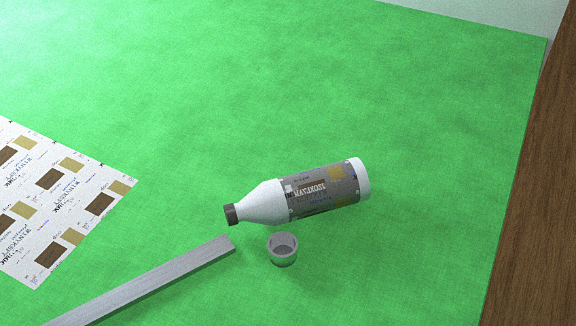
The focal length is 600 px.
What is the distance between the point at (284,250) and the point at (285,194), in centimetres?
8
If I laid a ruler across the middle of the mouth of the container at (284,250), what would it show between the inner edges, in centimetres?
3
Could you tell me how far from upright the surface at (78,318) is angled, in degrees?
90
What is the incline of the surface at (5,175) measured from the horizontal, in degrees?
0
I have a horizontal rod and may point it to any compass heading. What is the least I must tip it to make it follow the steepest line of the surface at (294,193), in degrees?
30
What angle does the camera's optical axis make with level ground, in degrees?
49
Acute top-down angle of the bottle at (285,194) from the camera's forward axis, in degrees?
73
